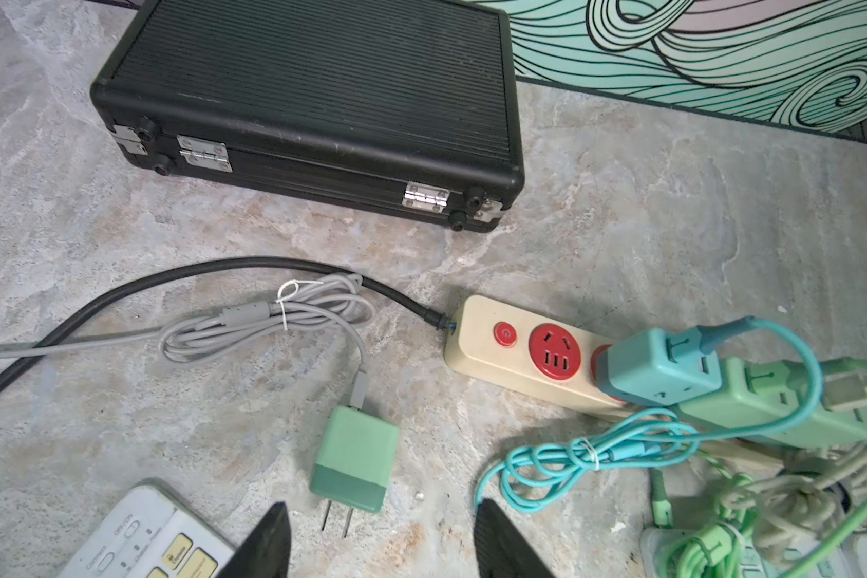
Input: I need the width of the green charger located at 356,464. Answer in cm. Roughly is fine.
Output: That'd be about 4 cm.
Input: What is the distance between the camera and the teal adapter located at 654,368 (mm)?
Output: 188 mm.
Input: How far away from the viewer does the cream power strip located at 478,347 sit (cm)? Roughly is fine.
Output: About 23 cm from the camera.
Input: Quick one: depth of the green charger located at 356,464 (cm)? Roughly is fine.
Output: The green charger located at 356,464 sits about 19 cm away.
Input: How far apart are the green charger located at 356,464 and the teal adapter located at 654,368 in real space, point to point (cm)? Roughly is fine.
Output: My estimate is 17 cm.
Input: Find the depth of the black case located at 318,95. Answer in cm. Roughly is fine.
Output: Looks like 25 cm.
